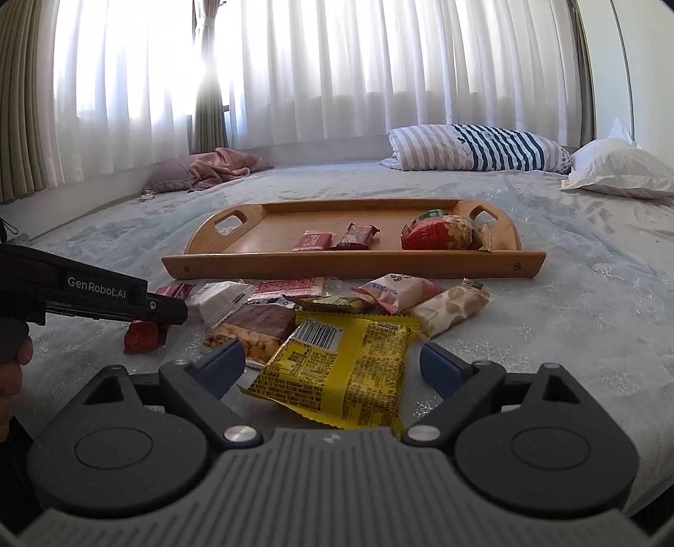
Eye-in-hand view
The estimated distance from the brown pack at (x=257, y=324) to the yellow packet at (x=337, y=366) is 2.5in.
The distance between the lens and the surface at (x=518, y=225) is 14.7in.
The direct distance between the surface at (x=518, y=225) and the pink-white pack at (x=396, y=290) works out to 11.0in.
